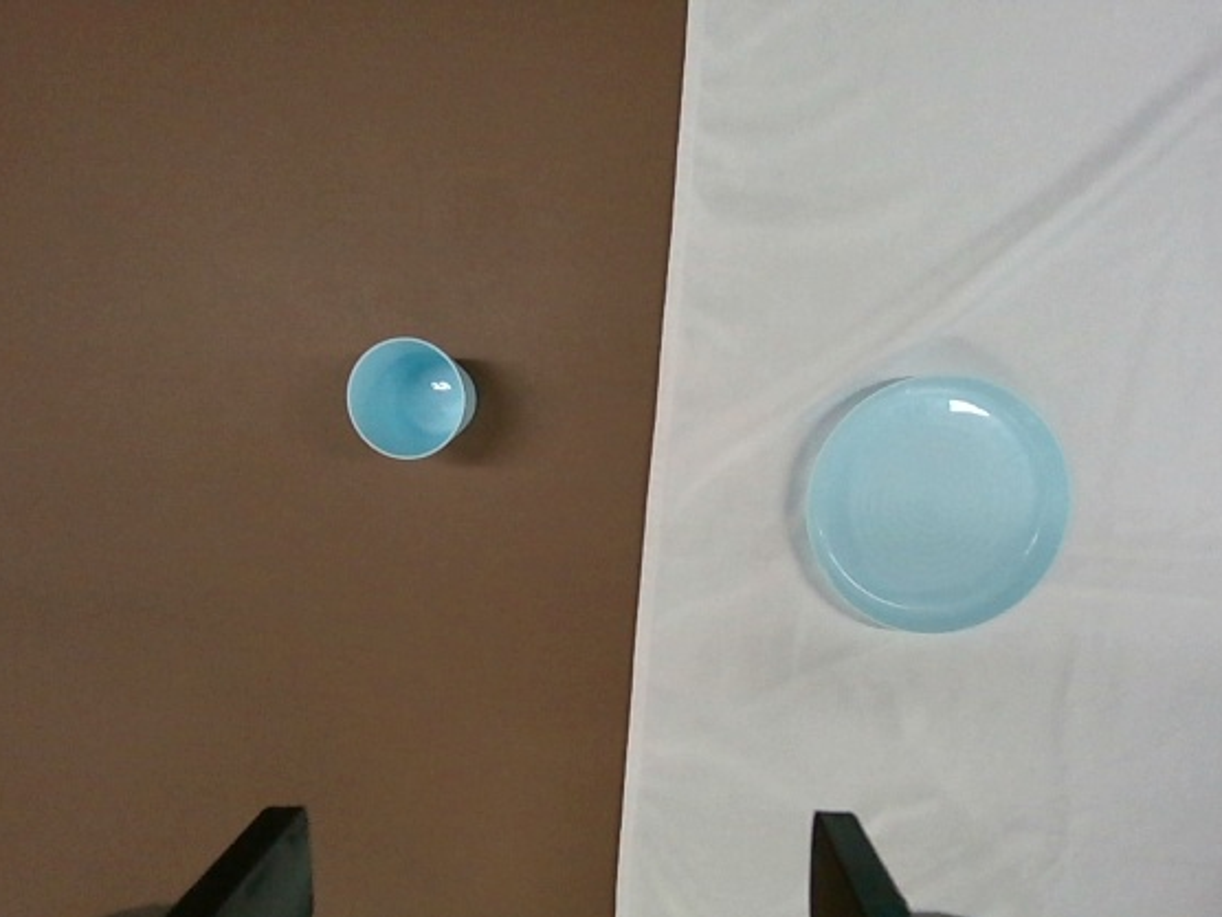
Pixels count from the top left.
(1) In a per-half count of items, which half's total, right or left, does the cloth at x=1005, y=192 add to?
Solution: right
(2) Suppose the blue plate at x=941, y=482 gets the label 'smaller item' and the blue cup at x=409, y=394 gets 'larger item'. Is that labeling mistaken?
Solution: yes
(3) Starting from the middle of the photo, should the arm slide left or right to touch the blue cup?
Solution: left
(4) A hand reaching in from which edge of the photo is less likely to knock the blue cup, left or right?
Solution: right
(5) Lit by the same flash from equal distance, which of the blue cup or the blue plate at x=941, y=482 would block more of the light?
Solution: the blue plate
